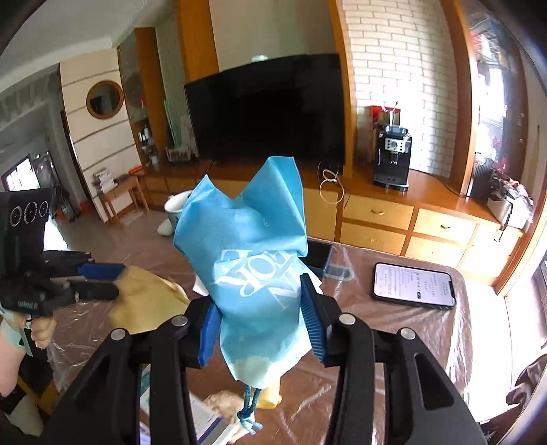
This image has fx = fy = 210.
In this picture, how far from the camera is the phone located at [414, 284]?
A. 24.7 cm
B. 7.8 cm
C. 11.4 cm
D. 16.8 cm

A

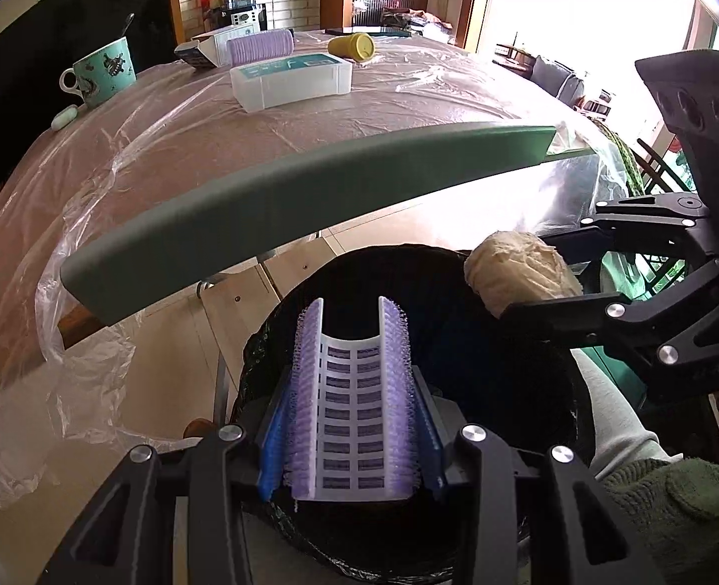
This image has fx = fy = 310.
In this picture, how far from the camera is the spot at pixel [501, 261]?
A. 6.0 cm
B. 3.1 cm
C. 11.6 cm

C

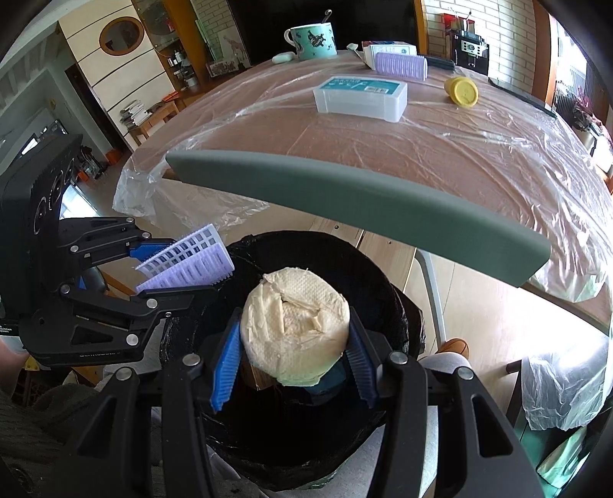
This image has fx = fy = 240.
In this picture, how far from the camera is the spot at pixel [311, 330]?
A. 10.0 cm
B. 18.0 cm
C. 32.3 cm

A

